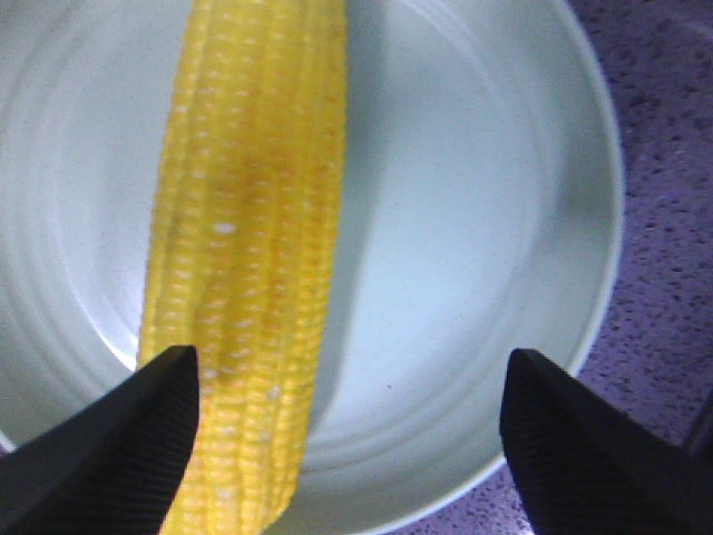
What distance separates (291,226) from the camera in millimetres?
132

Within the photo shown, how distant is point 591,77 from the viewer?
0.144 m

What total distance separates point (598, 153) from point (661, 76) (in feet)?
0.123

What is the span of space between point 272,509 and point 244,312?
5.4 centimetres

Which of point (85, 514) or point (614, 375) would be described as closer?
point (85, 514)

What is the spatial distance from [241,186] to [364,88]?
0.059m

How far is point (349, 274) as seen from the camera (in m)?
0.177

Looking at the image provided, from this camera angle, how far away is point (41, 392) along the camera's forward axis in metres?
0.172

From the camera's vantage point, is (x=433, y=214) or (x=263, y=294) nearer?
(x=263, y=294)

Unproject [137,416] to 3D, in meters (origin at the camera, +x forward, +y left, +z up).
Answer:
(0.087, 0.035, -0.026)

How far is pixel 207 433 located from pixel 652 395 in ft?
0.464

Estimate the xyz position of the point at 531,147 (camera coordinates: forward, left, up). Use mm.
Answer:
(162, -50, 31)

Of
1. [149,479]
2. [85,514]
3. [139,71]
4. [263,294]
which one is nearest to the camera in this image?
[85,514]

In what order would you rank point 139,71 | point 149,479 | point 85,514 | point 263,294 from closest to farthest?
point 85,514
point 149,479
point 263,294
point 139,71

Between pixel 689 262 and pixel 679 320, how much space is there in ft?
0.064

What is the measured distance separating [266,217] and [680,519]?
9.7 cm

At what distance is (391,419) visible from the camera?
0.181 meters

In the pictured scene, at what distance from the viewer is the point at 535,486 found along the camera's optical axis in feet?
0.340

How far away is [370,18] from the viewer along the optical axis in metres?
0.161

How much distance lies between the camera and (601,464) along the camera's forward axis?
8.0 cm

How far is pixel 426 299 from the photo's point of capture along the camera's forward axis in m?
0.177

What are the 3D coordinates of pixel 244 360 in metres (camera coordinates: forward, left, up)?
(0.132, 0.028, -0.026)

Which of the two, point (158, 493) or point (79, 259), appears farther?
point (79, 259)
